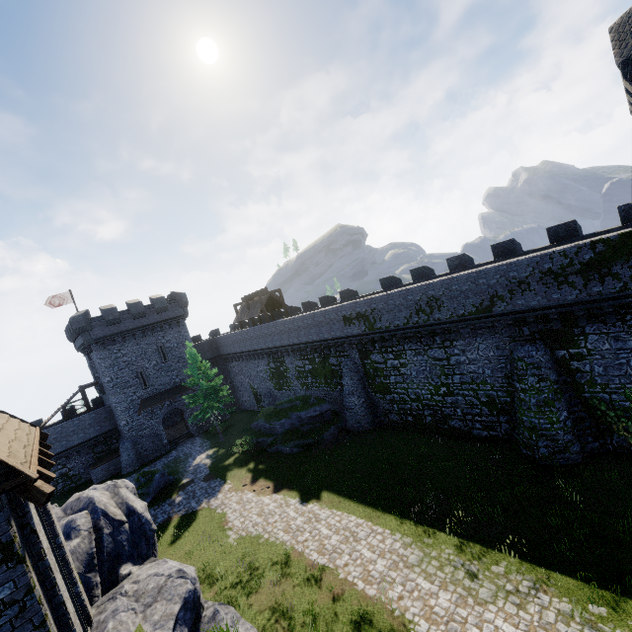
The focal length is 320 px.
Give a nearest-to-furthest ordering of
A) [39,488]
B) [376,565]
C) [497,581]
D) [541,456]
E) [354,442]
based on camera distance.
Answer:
[39,488], [497,581], [376,565], [541,456], [354,442]

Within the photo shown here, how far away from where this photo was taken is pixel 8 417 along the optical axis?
30.6 feet

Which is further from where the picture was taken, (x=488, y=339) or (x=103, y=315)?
(x=103, y=315)

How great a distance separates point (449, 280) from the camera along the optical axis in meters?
18.4

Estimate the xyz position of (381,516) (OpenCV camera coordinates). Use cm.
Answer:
(328, 1004, 1578)

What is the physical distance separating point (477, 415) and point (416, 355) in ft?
16.9

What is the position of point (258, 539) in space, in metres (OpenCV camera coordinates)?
(-3.06, 11.86, 16.75)

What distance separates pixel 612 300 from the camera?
1373 cm

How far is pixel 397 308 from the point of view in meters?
21.4

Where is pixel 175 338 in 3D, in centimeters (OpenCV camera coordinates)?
(-1709, 270, 3838)

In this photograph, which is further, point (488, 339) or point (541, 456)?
point (488, 339)

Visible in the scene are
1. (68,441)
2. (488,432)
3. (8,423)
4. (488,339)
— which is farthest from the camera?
(68,441)

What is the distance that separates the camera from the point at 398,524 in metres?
14.9

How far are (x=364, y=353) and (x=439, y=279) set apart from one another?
29.4ft

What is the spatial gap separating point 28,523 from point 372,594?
11.7 m

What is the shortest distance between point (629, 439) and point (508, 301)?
8221mm

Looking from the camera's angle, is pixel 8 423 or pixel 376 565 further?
pixel 376 565

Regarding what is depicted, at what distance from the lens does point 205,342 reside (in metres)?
43.2

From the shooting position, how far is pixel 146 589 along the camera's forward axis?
10102 mm

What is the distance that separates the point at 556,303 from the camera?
15.0 meters

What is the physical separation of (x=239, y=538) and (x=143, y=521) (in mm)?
6257

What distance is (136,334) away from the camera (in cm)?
3575

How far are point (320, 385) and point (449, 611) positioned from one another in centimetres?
2062
